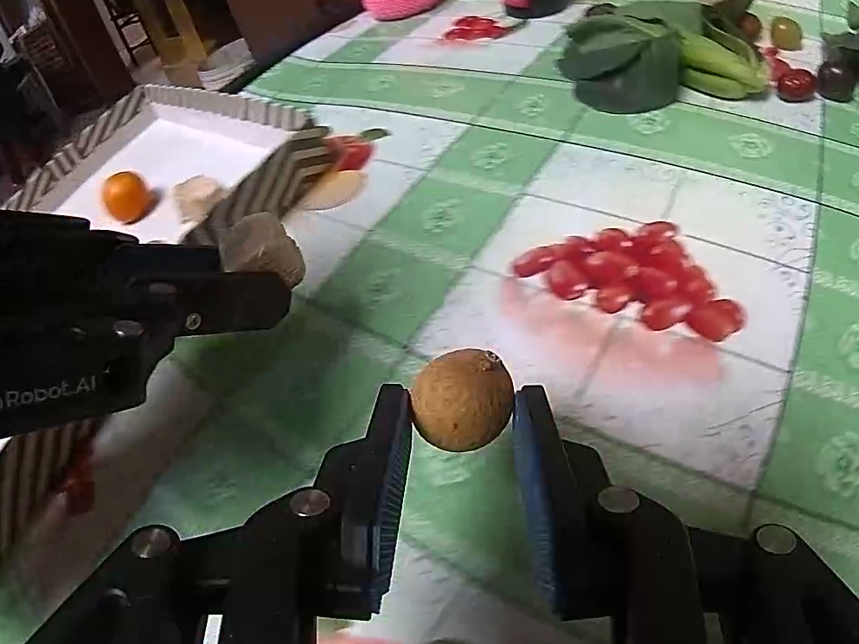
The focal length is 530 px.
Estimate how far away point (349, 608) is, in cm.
6.5
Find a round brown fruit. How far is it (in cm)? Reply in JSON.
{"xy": [464, 400], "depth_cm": 11.0}
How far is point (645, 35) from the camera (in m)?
0.288
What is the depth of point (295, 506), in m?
0.077
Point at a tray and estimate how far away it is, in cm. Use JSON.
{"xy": [272, 180], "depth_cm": 26.5}
